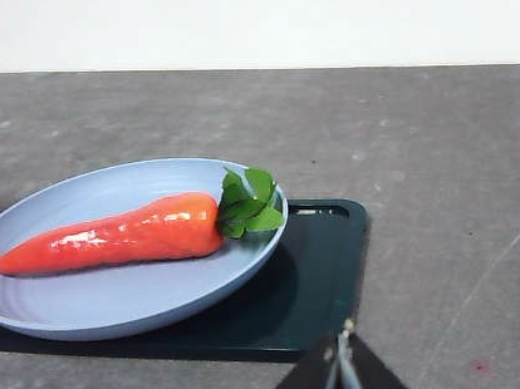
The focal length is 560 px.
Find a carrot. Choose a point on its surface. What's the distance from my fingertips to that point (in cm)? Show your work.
Where the fingertips would meet: pixel (343, 373), depth ~ 12.3 cm
Carrot: pixel (182, 226), depth ~ 34.7 cm
Ahead = object depth - fingertip depth = 34.7 - 12.3 = 22.4 cm
Right of the fingertips ~ -9.7 cm
Down from the fingertips ~ -3.7 cm
Straight-line distance = sqrt(ahead**2 + right**2 + down**2) = sqrt(22.4**2 + (-9.7)**2 + (-3.7)**2) = 24.7 cm
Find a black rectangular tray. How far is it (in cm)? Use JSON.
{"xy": [299, 299], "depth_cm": 33.4}
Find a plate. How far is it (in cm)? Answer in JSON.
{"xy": [104, 303], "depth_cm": 33.5}
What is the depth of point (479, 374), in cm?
28.4
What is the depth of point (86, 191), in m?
0.42
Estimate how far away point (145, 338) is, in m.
0.31
